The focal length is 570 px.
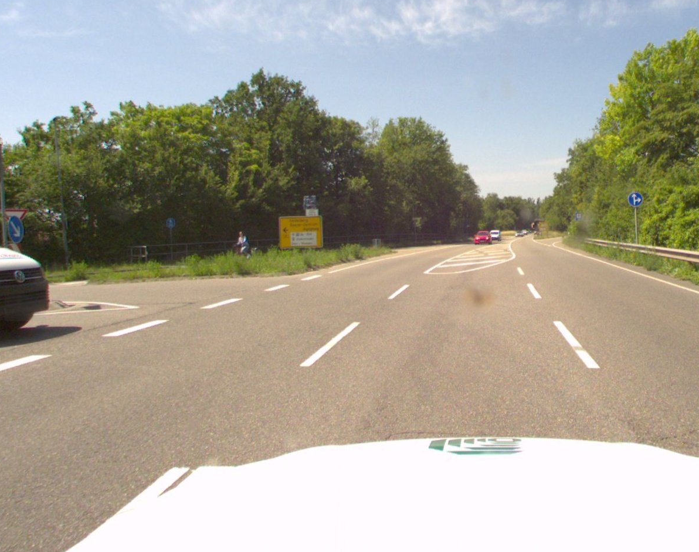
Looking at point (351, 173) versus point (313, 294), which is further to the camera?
point (351, 173)

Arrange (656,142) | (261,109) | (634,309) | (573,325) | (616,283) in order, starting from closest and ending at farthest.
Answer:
(573,325)
(634,309)
(616,283)
(656,142)
(261,109)

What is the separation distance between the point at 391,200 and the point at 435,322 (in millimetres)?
54551

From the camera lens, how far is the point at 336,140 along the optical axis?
51.6 metres

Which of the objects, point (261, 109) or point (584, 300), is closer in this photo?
point (584, 300)

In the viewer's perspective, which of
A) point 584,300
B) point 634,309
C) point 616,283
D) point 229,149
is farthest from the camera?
point 229,149

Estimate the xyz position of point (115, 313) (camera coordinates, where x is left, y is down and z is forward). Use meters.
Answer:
(4.17, 0.64, 11.82)

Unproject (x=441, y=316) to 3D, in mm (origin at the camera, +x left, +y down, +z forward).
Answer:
(-1599, 665, 9518)

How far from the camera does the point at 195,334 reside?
891 cm

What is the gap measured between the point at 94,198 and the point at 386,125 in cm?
4289

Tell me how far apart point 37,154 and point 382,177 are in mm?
35541

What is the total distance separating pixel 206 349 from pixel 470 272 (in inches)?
492

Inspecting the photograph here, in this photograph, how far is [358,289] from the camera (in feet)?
46.9

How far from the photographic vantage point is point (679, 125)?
86.0 ft

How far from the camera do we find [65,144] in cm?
4116

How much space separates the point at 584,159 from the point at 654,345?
49411 mm

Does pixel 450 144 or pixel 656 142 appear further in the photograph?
pixel 450 144

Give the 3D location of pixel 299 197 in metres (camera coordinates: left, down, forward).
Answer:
(3.70, -6.43, 47.76)

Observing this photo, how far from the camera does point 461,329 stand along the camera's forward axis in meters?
8.27

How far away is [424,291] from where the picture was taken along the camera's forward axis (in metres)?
13.3

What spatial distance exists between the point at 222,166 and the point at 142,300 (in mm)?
35925

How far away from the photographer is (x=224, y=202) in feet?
132

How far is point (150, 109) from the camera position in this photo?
44.4 meters
